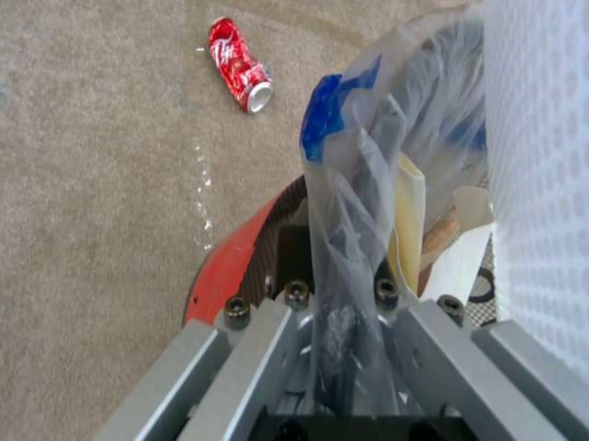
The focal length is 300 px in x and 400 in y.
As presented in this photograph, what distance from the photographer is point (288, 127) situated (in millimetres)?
571

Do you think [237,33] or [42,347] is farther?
[237,33]

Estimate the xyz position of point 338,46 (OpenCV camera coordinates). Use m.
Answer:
(0.103, -0.305, 0.697)

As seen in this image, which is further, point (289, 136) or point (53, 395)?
point (289, 136)

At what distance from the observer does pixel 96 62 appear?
46.5 cm

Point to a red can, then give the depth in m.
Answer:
(240,64), 0.525 m

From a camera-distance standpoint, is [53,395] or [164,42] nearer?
[53,395]

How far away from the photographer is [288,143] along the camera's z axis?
1.838ft

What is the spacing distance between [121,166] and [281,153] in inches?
10.12

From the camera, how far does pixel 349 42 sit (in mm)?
715

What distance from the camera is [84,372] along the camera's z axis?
0.352 m

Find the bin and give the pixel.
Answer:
(224, 270)

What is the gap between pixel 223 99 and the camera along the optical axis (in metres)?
0.534

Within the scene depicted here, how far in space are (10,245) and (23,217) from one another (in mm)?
29

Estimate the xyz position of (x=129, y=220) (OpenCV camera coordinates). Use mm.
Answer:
(-232, 0, 418)

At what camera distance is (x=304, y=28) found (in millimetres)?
670

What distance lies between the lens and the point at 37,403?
0.329 m

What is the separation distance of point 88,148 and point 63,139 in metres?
0.031

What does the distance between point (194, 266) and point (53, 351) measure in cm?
17.6
